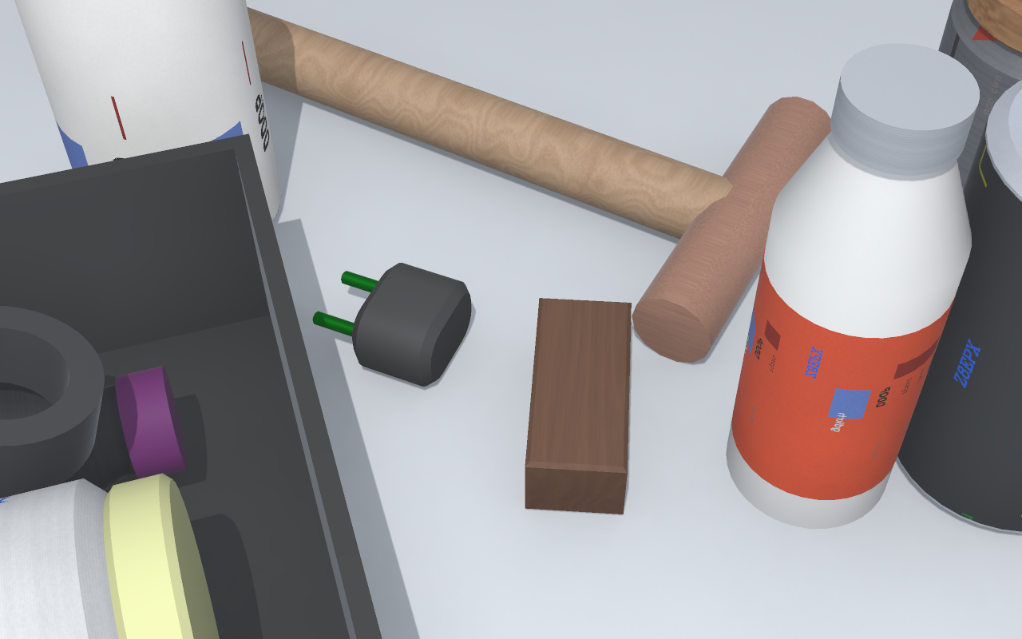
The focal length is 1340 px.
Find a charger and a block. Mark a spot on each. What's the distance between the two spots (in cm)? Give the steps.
Charger: pixel (406, 322), depth ≈ 40.5 cm
Block: pixel (579, 407), depth ≈ 38.5 cm
Offset across the image ≈ 5.7 cm
Depth offset = 40.5 - 38.5 = 2.0 cm
Total distance = √(offset across the image² + depth offset²) = √(5.7² + 2.0²) = 6.0 cm
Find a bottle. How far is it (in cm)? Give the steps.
Location: (854, 290)
Edges: (764, 253), (947, 317)
Size in pixels = √((947 - 764)² + (317 - 253)²) = 194 px
Real size ≈ 4.6 cm
Depth = focal length × real size / size in pixels = 1340 × 4.6 / 194 = 31.8 cm
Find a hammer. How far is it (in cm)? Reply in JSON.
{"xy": [576, 168], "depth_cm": 45.6}
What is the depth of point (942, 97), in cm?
29.0
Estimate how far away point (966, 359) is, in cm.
34.5
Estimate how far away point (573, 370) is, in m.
0.394
